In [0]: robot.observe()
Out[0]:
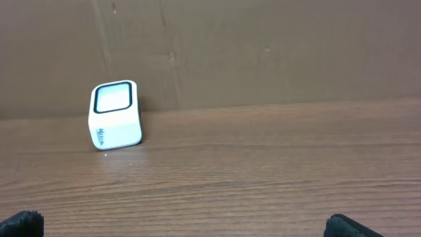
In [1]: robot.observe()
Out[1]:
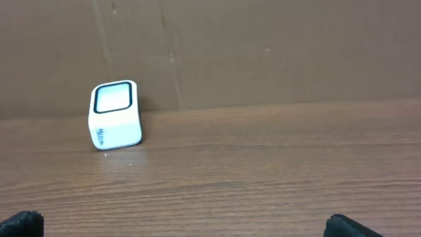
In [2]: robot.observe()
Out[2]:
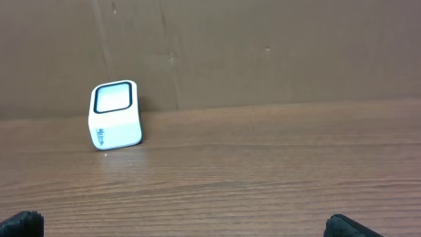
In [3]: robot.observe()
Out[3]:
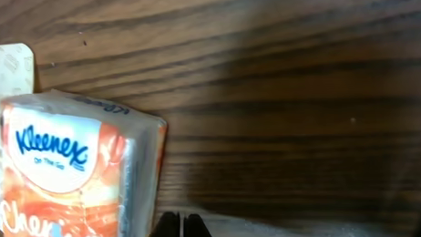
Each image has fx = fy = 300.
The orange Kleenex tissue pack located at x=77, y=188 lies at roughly 8.5 cm from the camera.
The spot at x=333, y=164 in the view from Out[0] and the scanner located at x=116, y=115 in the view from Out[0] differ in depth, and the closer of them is the spot at x=333, y=164 in the view from Out[0].
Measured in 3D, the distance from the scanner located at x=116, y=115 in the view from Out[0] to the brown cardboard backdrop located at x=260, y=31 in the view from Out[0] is 32.4 cm.
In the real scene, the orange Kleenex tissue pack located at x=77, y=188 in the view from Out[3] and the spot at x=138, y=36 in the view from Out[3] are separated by 5.3 cm, point to point.
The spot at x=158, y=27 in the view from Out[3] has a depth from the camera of 9.6 cm.
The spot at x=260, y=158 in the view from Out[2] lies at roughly 45.8 cm from the camera.
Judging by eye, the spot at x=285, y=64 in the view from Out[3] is 8.7 cm from the camera.
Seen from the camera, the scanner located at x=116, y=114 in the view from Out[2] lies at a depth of 50.3 cm.
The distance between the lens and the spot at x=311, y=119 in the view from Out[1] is 56.8 cm.
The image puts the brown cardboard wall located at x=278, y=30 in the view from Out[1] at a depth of 58.8 cm.
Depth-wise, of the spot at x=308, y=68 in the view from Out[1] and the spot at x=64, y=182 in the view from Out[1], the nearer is the spot at x=64, y=182 in the view from Out[1].
